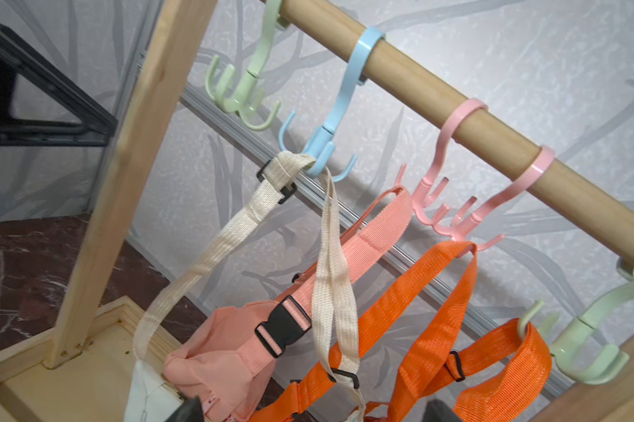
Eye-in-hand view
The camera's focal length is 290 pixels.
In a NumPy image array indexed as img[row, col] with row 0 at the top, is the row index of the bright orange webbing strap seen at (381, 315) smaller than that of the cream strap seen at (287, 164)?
no

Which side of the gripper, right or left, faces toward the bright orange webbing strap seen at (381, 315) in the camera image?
right

